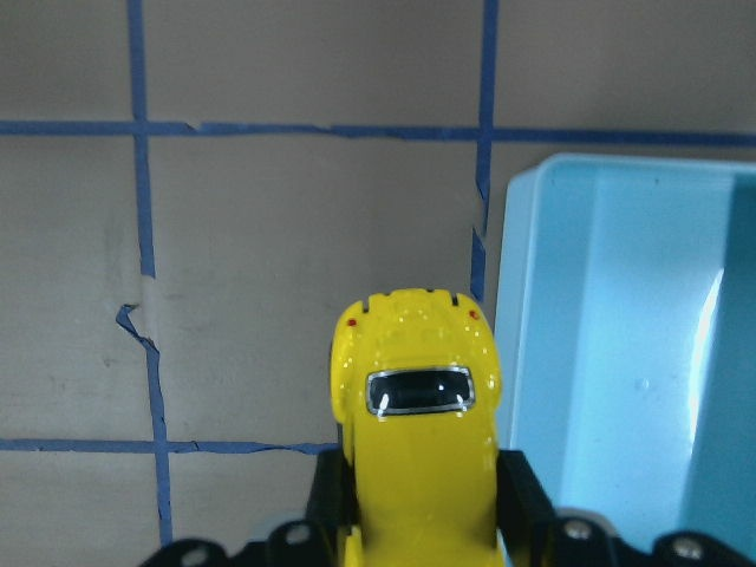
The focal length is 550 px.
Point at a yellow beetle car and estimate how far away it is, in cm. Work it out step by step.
Pixel: (416, 378)
Opposite edges: (342, 429), (494, 427)
Apparent span = sqrt((494 - 342)^2 + (429 - 427)^2) = 152 px
Actual span ≈ 4.0 cm
Distance from the camera = focal length * actual span / apparent span = 550 * 4.0 / 152 = 14.5 cm
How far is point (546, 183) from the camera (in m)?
0.379
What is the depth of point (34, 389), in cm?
41.3
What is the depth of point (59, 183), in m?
0.381
